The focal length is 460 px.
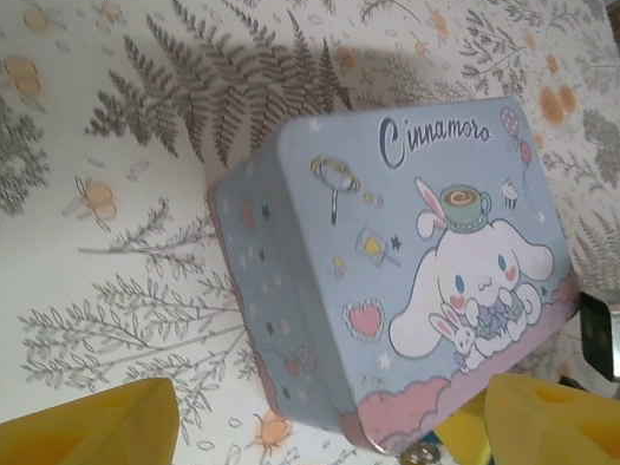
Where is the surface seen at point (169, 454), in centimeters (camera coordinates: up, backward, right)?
(-4.4, -9.2, -2.8)

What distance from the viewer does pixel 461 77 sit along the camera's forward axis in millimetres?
365

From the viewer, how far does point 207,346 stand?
0.212 metres

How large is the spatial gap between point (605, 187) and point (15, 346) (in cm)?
52.0

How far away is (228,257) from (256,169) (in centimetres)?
6.2

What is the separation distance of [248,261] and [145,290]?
46 mm

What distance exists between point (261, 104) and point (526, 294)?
0.171 m

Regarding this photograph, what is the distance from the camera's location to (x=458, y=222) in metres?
0.207

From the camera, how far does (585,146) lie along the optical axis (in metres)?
0.461

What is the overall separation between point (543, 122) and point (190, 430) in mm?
401

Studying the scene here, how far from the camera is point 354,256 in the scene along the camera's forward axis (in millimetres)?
173

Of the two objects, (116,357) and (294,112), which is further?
(294,112)

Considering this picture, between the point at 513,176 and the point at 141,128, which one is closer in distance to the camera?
the point at 141,128

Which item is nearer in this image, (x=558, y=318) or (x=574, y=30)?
(x=558, y=318)

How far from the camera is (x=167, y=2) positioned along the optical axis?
235 mm

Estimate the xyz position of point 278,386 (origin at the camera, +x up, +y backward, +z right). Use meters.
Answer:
(-0.071, -0.212, -0.015)

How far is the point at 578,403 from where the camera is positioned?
7.4 cm

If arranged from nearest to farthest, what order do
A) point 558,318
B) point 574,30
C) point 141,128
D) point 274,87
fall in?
point 141,128, point 558,318, point 274,87, point 574,30

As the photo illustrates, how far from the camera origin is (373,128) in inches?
7.47

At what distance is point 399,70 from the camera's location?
0.325m

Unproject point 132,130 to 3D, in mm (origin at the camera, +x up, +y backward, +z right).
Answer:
(47, -213, -82)

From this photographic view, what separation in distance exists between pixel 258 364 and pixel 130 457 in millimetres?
150

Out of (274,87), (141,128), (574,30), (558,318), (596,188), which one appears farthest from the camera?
(574,30)
